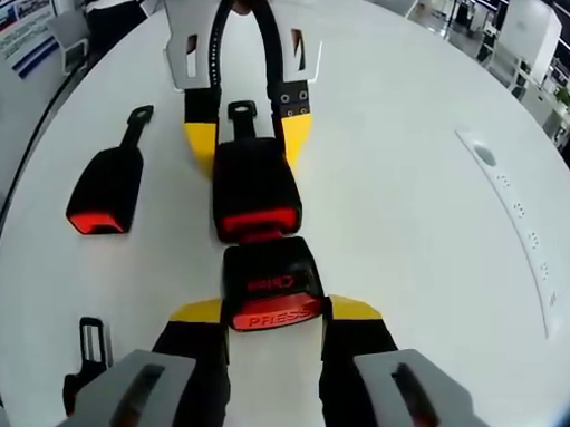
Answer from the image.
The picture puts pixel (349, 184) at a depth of 17.6 centimeters.
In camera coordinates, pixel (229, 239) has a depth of 13.1 centimeters.
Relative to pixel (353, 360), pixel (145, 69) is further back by 21.6 centimeters.
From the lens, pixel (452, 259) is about 14.8 centimeters away.
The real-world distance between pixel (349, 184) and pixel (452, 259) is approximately 10.4 centimeters.
